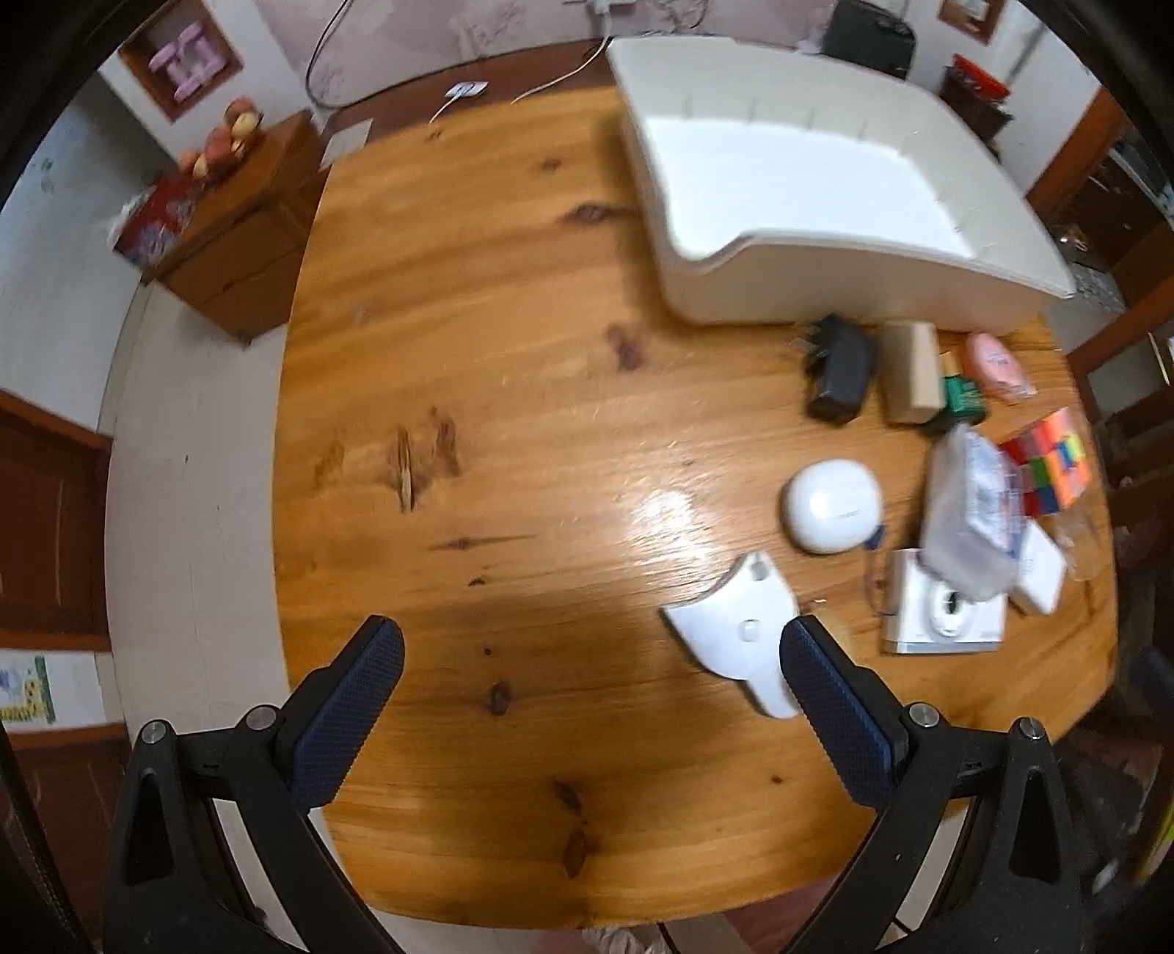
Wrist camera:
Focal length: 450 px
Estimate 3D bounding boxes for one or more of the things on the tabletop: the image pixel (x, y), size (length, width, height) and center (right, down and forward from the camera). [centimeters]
beige rectangular block: [913, 390], [5.5, 2.8, 4.4], [18.0, -6.0, 20.3] cm
black power adapter: [841, 361], [5.6, 3.7, 2.5], [13.6, -5.8, 21.5] cm

